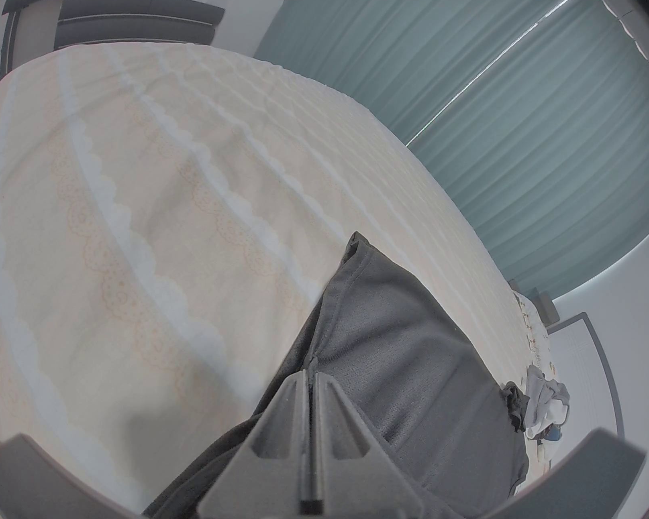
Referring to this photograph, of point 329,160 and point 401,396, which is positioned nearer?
point 401,396

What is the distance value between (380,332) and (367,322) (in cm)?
1.6

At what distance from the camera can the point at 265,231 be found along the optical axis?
0.489 feet

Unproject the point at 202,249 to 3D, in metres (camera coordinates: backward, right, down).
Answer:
(-0.113, -0.073, -0.006)

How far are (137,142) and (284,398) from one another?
0.657 ft

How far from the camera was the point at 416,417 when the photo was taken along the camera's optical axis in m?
0.126

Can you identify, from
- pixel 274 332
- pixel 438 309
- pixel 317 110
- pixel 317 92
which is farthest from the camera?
pixel 317 92

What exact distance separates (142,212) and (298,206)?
0.126 meters

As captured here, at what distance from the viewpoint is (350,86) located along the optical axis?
4.305ft

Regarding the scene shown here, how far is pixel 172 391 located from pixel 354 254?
0.155 metres

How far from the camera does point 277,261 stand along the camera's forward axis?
0.467ft

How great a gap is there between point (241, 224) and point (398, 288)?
0.489ft

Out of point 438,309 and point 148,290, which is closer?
point 148,290

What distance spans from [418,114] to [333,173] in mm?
1434

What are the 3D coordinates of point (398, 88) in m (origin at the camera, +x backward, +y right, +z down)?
(-1.172, 0.528, -1.180)

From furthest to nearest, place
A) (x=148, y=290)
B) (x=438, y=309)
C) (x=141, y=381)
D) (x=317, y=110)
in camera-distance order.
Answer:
(x=317, y=110), (x=438, y=309), (x=148, y=290), (x=141, y=381)

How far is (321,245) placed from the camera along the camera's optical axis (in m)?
0.179

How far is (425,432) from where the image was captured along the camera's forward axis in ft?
0.422

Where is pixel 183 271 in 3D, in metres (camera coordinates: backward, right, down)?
(-0.100, -0.078, 0.006)

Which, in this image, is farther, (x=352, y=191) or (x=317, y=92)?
(x=317, y=92)

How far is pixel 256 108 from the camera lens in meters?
0.256

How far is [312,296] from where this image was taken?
0.475 ft

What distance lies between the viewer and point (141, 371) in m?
0.064
